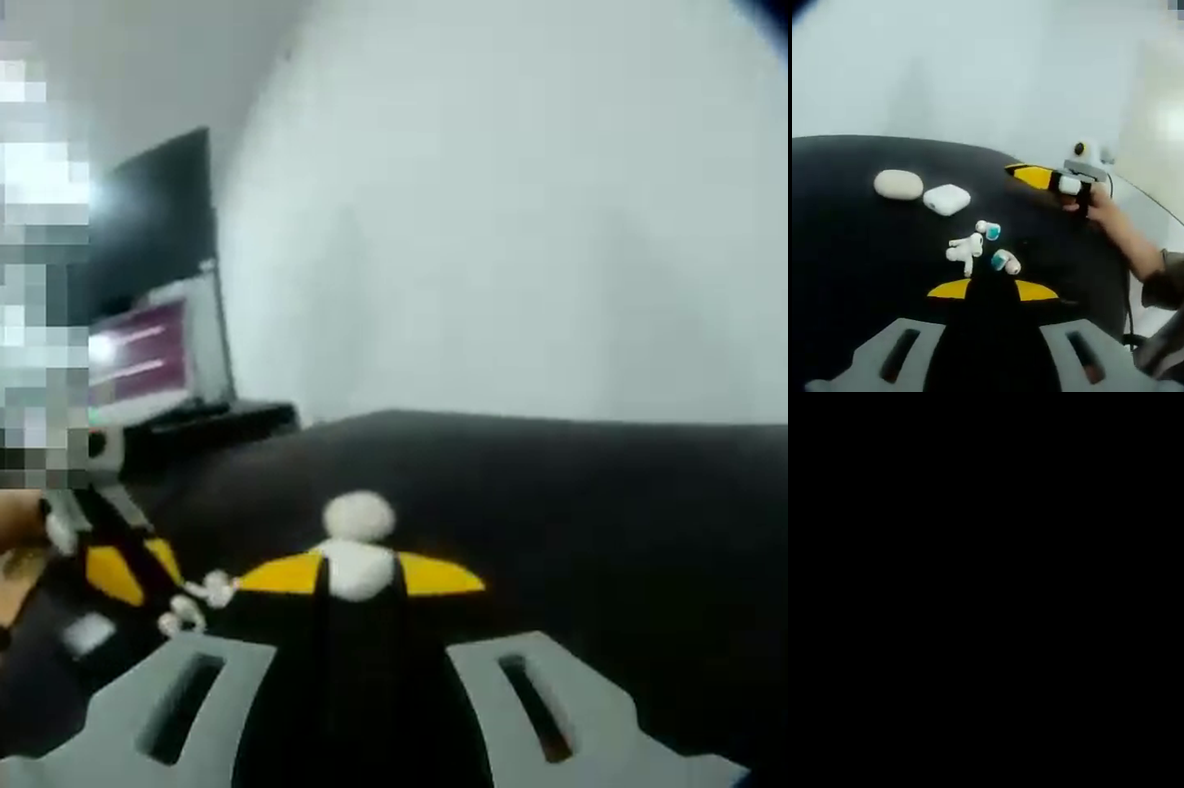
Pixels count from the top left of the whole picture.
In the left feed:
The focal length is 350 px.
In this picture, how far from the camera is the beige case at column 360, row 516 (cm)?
24 cm
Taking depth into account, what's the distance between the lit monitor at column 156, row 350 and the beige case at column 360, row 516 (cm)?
65 cm
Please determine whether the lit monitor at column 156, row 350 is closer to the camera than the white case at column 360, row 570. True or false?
false
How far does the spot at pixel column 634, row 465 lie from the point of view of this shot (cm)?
27 cm
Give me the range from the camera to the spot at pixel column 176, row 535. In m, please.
0.26 m
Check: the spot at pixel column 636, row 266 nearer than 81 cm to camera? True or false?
true
